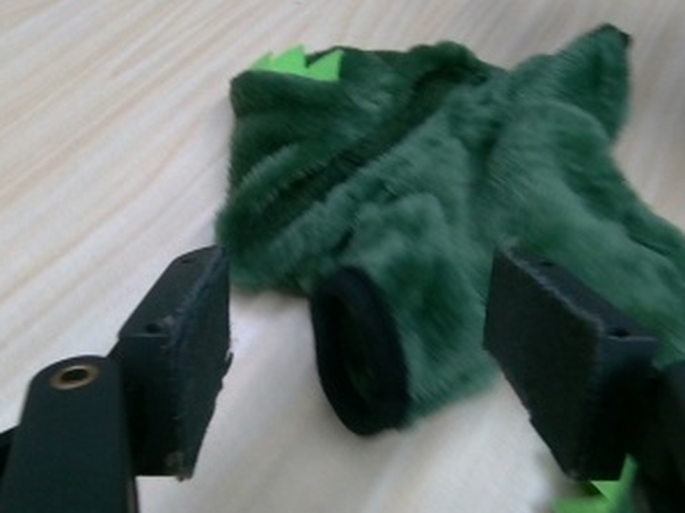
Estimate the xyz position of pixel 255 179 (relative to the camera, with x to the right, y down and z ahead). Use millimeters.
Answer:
(-31, -27, 173)

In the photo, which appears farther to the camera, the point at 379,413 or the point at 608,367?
the point at 379,413

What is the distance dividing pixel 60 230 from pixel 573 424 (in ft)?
0.605

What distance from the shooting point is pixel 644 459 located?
0.232 ft

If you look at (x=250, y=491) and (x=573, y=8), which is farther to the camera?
(x=573, y=8)

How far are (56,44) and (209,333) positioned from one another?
0.221 metres

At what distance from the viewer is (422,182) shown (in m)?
0.174

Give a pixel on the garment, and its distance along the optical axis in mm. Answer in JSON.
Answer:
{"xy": [473, 184], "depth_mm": 178}

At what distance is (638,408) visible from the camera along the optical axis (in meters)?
0.073

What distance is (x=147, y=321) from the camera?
0.236 feet

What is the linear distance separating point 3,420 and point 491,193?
17.6 centimetres

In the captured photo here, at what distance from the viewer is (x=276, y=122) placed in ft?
0.611

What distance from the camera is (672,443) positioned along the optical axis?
2.51 inches

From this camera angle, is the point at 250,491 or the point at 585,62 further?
the point at 585,62

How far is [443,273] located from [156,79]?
0.543ft

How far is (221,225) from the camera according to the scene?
0.177m

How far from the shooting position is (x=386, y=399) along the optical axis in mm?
140

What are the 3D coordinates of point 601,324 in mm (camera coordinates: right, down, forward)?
(37, 10, 73)
